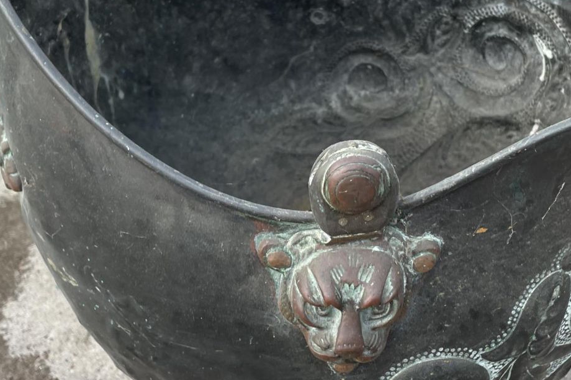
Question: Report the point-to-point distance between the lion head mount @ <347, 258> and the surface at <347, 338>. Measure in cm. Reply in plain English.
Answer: Close to 3.2 centimetres.

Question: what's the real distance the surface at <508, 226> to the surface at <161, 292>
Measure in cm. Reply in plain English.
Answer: Straight line: 14.9 centimetres.

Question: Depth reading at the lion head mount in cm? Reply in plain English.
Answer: 49.0 centimetres or so.

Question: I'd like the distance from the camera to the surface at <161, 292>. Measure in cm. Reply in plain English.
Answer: Close to 53.5 centimetres.

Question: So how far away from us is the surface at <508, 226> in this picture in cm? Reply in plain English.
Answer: Somewhere near 52.5 centimetres.

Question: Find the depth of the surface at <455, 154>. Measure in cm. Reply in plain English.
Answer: About 82.2 centimetres.

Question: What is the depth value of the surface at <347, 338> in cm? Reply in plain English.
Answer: Somewhere near 49.4 centimetres.

